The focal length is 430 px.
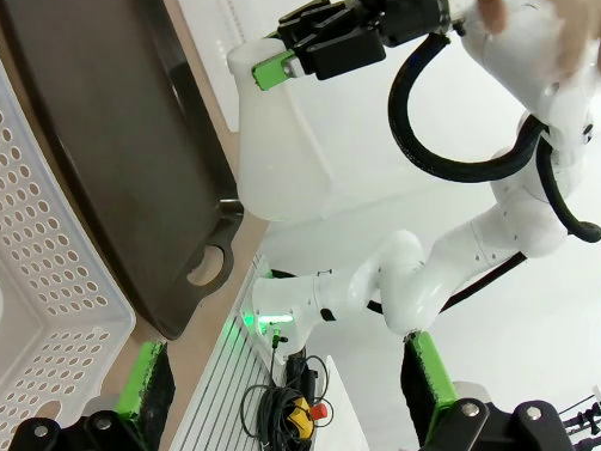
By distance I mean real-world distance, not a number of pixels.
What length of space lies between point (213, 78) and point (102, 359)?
20.75 inches

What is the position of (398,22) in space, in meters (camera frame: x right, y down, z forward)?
(0.084, -0.170, 0.331)

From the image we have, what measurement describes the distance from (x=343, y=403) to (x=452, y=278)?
82.6 cm

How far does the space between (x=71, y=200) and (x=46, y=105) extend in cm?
8.0

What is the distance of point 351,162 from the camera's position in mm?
1594

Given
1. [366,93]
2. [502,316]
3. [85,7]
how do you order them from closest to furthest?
1. [85,7]
2. [366,93]
3. [502,316]

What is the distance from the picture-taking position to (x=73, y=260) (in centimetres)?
23.9

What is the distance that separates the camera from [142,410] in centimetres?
10.0

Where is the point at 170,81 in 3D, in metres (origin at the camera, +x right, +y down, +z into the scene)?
(-0.166, -0.185, 0.520)

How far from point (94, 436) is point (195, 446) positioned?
68.1 cm

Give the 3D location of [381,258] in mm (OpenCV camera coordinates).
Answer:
(185, 76, 974)

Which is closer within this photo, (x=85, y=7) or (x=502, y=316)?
(x=85, y=7)

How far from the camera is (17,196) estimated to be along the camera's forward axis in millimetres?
219

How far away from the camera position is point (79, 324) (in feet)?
0.870

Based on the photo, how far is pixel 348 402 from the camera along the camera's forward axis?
152.9 cm

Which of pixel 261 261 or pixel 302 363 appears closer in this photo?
pixel 261 261

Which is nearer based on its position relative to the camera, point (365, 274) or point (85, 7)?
point (85, 7)

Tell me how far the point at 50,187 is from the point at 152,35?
1.173ft

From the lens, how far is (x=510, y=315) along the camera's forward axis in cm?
164.4

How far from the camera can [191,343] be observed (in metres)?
0.451

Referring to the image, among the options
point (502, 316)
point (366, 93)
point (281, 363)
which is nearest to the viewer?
point (281, 363)

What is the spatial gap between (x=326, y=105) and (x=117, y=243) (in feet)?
4.065

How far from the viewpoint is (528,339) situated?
170.1 centimetres
